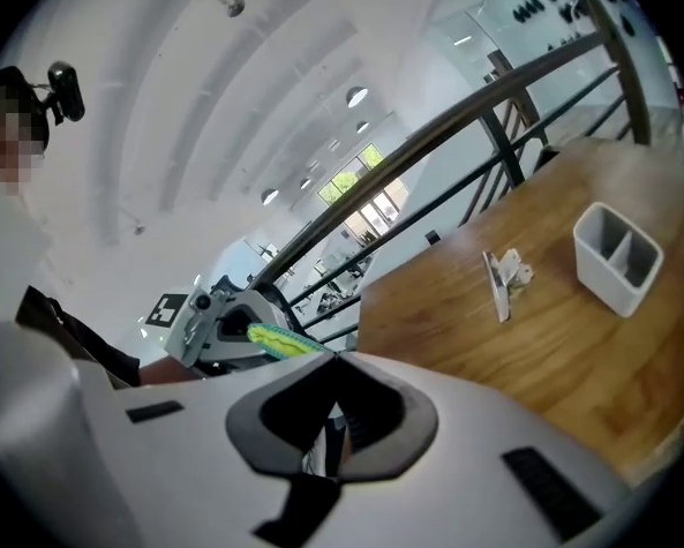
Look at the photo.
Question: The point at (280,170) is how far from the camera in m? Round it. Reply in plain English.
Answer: Measured from the camera, the point at (280,170) is 5.5 m away.

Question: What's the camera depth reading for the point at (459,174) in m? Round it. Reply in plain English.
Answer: In this image, the depth of the point at (459,174) is roughly 1.6 m.

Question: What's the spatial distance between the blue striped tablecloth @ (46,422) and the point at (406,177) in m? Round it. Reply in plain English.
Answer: I can't spot any blue striped tablecloth.

